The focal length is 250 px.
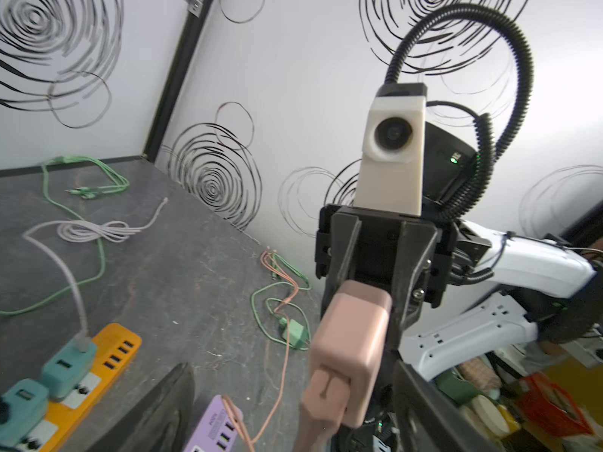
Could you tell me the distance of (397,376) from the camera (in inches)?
3.54

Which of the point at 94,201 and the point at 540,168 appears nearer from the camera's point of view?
the point at 94,201

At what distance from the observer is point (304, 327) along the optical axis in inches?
23.06

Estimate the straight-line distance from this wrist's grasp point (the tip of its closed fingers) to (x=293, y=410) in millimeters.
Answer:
403

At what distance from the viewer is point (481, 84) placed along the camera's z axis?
56.6 centimetres

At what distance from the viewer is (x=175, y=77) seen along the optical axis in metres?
0.67

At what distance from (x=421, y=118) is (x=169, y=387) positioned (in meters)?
0.17

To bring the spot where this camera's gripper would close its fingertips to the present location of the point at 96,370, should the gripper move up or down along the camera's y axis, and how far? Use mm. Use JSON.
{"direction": "down", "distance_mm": 104}

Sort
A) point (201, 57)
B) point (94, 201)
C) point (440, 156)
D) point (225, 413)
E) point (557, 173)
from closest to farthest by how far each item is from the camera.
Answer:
point (440, 156) → point (225, 413) → point (94, 201) → point (557, 173) → point (201, 57)

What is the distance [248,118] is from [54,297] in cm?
54.3

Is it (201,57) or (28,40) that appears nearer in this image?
(28,40)

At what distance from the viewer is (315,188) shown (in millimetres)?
705

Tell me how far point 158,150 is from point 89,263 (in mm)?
462

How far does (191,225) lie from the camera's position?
2.024 feet

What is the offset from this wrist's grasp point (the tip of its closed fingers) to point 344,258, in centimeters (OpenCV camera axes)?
(2.9, -3.4, 5.8)

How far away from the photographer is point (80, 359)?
24.4cm

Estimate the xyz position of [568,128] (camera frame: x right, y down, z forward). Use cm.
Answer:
(56.7, -19.3, 55.9)

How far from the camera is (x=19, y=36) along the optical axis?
382mm

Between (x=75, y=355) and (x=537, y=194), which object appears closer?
(x=75, y=355)

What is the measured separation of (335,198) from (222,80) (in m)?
0.42

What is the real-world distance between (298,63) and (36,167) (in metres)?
0.59

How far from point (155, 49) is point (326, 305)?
0.73m

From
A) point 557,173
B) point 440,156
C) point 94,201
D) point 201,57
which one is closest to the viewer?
point 440,156

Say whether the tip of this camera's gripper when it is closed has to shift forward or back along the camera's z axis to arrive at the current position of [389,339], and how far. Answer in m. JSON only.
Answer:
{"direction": "forward", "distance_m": 0.029}

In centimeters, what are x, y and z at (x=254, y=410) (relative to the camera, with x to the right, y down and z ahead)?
(-7.3, 26.6, 38.3)

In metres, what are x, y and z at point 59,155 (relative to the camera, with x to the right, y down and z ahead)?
(-0.525, -0.142, 0.532)

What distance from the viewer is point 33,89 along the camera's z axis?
0.43 meters
